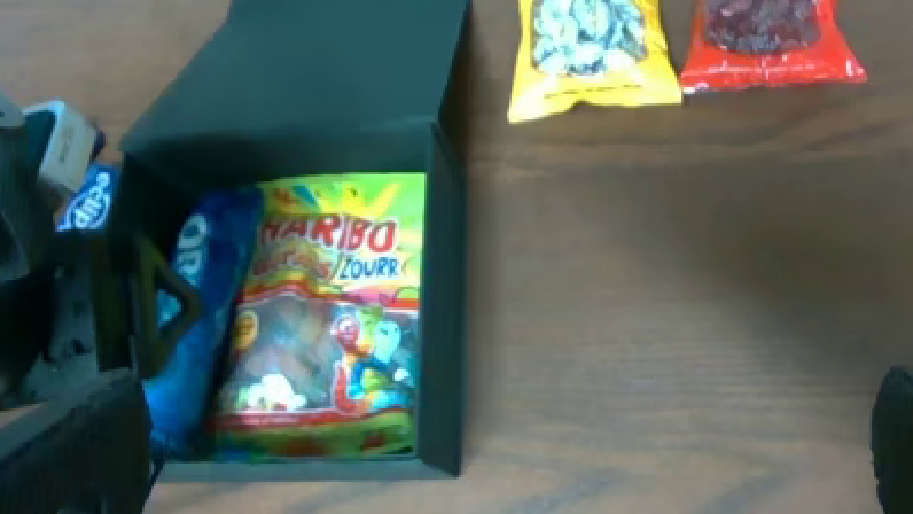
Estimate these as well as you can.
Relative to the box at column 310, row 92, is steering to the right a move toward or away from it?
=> away from
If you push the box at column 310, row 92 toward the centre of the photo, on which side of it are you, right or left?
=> left
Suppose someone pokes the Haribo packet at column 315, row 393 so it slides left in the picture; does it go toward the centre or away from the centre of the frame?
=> away from the centre
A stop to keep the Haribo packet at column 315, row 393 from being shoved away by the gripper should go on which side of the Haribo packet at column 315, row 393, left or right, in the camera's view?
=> left
